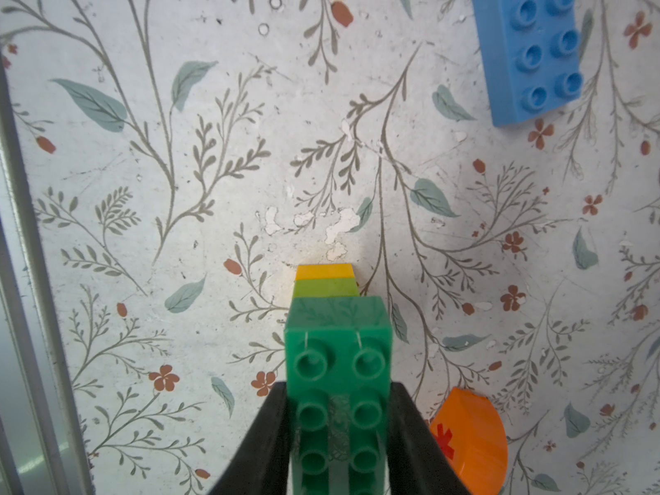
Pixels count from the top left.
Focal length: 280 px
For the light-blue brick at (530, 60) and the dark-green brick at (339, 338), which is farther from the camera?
The light-blue brick
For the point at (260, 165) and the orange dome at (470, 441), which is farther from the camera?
The orange dome at (470, 441)
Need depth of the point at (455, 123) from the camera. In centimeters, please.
15 centimeters
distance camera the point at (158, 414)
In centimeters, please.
19 centimeters
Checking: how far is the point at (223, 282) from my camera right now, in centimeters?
17 centimeters
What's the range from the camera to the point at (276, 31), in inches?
5 inches
